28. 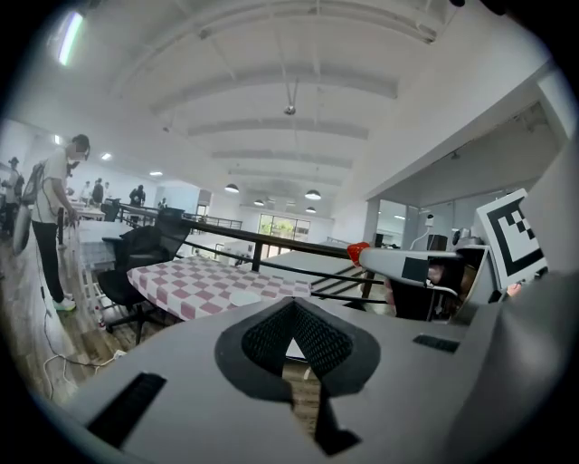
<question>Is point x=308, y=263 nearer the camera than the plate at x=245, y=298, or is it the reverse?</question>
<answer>The plate at x=245, y=298, by the look of it.</answer>
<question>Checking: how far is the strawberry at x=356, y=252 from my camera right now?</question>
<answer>It's 0.16 meters away.</answer>
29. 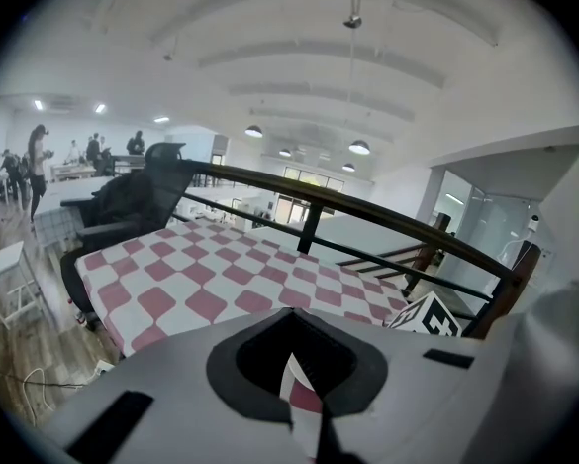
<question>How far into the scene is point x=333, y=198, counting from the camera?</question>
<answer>Its depth is about 0.61 meters.</answer>
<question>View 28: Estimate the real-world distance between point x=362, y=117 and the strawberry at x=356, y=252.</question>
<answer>Best guess: 3.60 meters.</answer>
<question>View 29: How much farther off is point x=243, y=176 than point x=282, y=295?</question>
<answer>Just about 0.32 meters.</answer>
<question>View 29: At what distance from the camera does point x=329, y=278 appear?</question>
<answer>0.50 meters from the camera.</answer>
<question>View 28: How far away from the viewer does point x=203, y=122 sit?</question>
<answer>It's 2.80 meters away.</answer>
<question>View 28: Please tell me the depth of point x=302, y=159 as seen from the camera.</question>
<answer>Approximately 4.29 meters.</answer>
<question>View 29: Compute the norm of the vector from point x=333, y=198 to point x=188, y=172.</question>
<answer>approx 0.75 meters</answer>
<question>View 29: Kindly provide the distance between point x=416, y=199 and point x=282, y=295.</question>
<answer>Around 3.61 meters, point to point.</answer>
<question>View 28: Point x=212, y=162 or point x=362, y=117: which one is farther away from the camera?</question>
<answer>Farther: point x=212, y=162</answer>
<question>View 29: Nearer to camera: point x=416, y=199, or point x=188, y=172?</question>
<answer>Point x=188, y=172, by the look of it.</answer>
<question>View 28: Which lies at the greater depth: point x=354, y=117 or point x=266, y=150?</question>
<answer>point x=266, y=150</answer>
